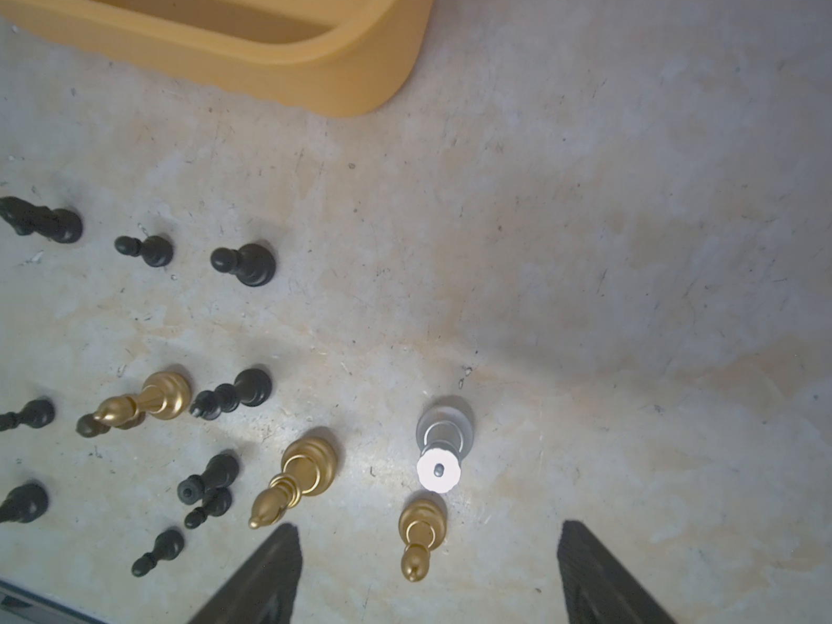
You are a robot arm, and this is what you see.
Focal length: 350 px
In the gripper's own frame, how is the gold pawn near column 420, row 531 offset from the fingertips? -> Left 7 mm, down 84 mm and forward 56 mm
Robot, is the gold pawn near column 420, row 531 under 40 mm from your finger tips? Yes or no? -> No
